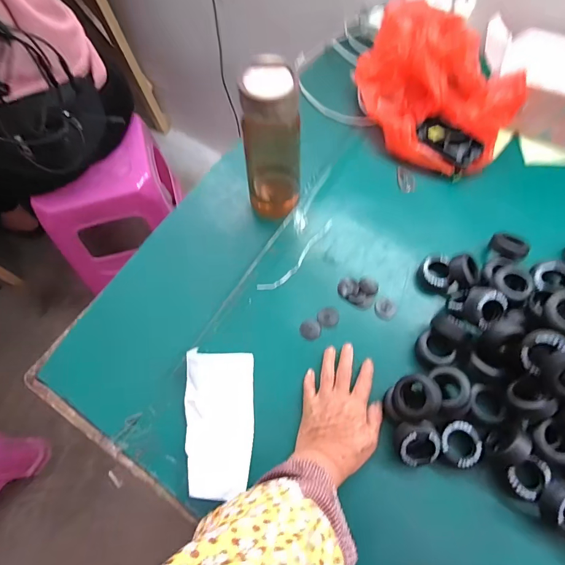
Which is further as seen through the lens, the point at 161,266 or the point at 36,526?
the point at 36,526

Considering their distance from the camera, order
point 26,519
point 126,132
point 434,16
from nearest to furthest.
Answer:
point 434,16, point 126,132, point 26,519

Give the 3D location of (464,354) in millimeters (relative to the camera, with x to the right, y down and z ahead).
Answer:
(228, 90, 473)

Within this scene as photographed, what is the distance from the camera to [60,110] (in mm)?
715

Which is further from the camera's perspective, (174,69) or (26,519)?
(174,69)

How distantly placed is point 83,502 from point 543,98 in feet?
4.71

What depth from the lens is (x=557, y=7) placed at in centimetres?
67.8

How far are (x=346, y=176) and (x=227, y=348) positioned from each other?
1.128 ft

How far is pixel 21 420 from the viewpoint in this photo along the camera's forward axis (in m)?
1.21

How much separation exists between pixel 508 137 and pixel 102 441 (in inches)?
30.39

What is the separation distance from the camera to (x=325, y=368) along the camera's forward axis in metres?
0.47

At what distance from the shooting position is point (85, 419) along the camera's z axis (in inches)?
18.37

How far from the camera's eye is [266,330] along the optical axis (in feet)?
1.68

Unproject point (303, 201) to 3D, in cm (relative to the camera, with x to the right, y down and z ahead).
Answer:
(3.4, -12.8, 59.9)

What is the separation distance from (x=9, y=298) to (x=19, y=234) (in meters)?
0.32

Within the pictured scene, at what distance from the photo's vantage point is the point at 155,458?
0.45 m

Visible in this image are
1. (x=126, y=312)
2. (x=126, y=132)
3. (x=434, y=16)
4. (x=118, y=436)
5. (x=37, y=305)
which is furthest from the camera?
(x=37, y=305)

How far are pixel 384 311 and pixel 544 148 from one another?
0.43 metres

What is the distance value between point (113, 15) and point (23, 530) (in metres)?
1.59

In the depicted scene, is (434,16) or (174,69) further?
(174,69)

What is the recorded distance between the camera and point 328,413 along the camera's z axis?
0.44 metres

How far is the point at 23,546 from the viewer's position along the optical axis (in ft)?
3.51

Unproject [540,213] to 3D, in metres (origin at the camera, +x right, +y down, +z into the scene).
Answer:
(0.453, -0.122, 0.664)
